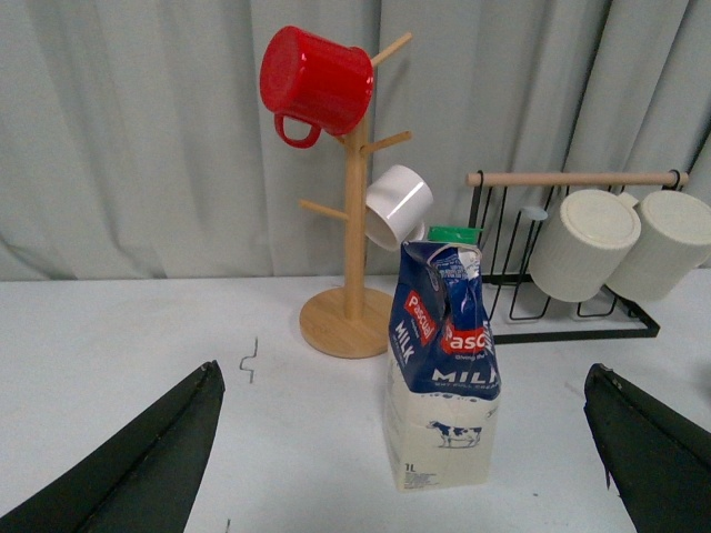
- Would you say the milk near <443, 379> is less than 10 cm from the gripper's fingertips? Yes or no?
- No.
